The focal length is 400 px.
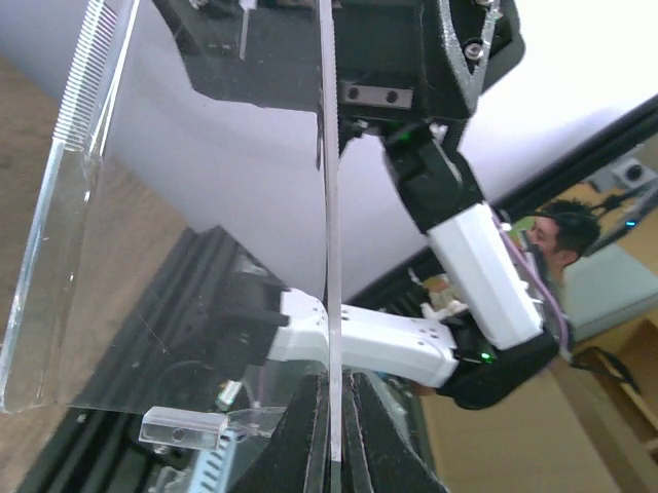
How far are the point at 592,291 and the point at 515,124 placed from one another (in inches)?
114.31

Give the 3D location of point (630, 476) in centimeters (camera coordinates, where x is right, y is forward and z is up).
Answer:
(168.4, 225.7, -128.0)

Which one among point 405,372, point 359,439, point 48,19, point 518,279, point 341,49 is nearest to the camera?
point 359,439

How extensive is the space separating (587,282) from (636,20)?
2.913 metres

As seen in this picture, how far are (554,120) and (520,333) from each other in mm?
401

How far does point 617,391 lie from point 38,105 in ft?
11.912

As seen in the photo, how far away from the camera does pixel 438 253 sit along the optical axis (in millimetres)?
355

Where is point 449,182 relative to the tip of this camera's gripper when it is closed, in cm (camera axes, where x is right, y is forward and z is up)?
(8.7, 20.5, 8.5)

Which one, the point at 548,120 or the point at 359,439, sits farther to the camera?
the point at 548,120

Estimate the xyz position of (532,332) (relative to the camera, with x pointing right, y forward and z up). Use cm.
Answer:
(19.9, 40.1, -8.2)

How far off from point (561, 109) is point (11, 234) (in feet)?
2.413

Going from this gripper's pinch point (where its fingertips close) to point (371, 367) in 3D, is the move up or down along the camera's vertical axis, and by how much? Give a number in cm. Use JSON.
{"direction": "down", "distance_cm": 9.0}

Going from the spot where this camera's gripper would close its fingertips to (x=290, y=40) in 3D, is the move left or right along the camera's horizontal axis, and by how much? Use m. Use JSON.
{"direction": "left", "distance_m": 0.022}

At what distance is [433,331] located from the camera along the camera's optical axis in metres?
0.446

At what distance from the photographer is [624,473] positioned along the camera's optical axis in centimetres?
226.7

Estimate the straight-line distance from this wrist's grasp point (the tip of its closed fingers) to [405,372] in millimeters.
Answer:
357

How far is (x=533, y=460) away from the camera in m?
2.444

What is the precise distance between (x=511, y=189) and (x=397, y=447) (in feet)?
2.306

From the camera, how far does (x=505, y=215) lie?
0.687 meters

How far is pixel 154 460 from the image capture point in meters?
0.368

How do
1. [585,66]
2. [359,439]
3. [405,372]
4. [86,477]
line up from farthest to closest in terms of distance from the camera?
[585,66], [405,372], [86,477], [359,439]

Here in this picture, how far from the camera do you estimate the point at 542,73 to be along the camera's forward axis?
0.594 m

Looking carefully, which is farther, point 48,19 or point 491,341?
point 48,19

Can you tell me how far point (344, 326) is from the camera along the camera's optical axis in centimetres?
41.6

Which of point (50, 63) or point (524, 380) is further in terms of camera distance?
point (50, 63)

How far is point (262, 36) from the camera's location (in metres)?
0.196

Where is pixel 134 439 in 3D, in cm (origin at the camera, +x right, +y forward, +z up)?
(-18.2, 36.4, -17.3)
